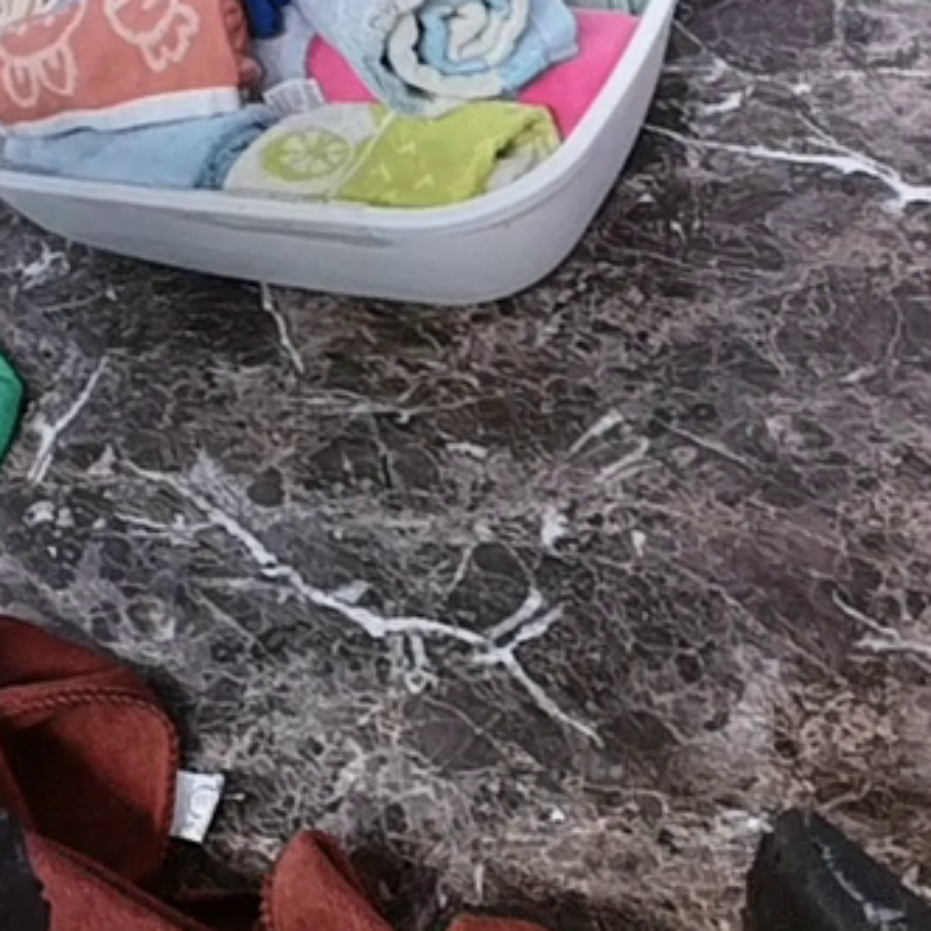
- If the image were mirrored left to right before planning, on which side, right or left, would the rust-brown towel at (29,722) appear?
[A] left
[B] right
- B
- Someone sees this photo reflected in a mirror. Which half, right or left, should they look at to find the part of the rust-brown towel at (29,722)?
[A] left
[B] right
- B
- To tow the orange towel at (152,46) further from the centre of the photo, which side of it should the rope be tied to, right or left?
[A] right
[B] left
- B
